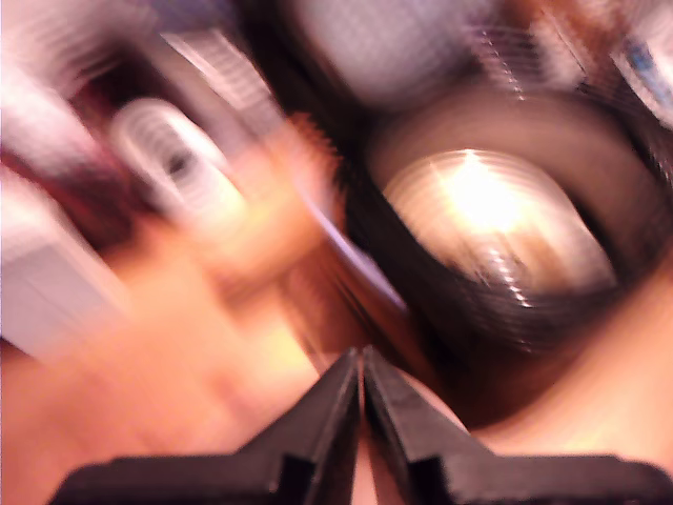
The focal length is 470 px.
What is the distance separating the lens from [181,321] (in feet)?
1.47

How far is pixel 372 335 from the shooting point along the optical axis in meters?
0.42

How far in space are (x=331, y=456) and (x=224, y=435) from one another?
1.087 feet

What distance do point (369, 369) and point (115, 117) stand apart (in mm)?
450

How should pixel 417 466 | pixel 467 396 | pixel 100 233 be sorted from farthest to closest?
pixel 100 233, pixel 467 396, pixel 417 466

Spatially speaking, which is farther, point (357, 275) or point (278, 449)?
point (357, 275)

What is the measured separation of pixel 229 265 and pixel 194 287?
41mm

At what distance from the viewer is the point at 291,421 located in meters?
0.09

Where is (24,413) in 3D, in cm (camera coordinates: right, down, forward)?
(-27.0, 14.0, 40.8)

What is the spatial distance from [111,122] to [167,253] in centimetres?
13.8

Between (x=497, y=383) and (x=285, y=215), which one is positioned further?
(x=285, y=215)

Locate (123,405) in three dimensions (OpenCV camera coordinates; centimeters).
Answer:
(-18.4, 13.2, 40.7)

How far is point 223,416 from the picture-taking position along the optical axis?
395 mm

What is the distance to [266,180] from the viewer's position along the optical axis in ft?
1.80

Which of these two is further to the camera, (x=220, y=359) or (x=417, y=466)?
(x=220, y=359)

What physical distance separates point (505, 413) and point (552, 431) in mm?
36

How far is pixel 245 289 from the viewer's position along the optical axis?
0.46 meters

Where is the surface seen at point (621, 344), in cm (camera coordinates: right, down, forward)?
(23.8, 7.9, 40.4)

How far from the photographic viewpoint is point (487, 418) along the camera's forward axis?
1.236 ft

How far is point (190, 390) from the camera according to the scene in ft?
1.34

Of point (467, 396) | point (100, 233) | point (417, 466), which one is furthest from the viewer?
point (100, 233)

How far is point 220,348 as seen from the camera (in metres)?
0.43

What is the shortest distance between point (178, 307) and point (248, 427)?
0.14 meters
